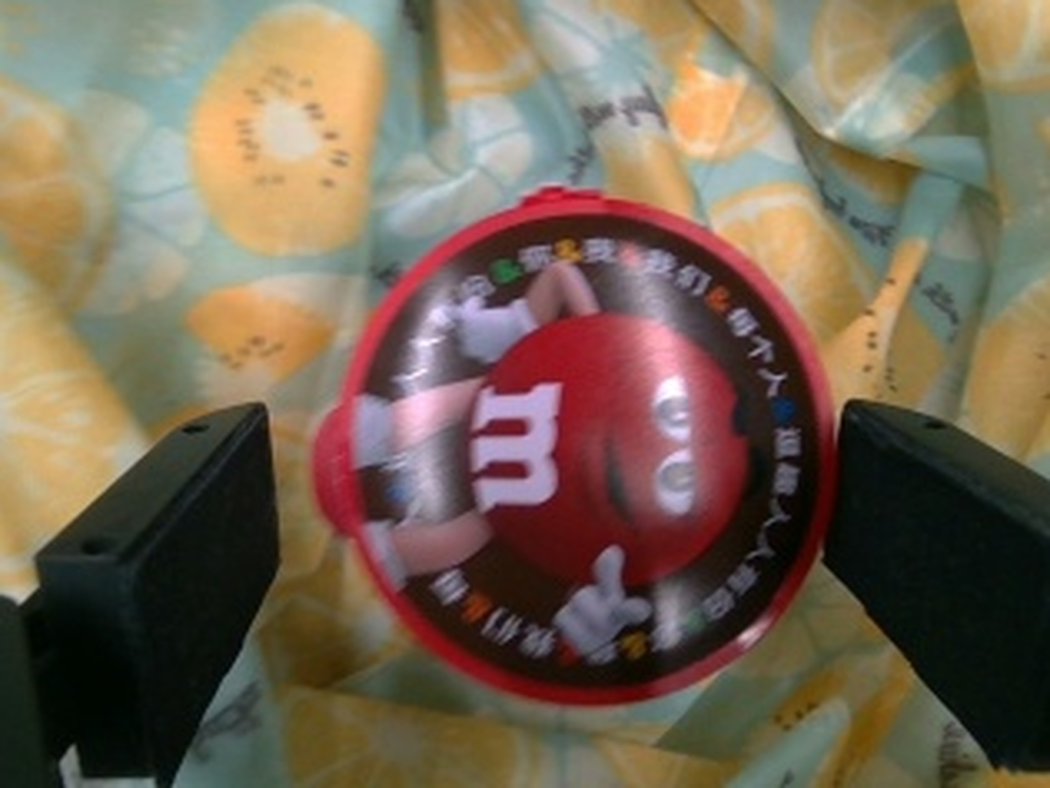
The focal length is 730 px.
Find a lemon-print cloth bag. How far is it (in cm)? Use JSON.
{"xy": [127, 181], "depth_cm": 14.5}
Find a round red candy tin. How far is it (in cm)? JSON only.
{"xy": [579, 460], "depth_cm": 8.8}
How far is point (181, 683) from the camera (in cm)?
7.1
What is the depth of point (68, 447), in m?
0.113
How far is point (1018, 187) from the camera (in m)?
0.145
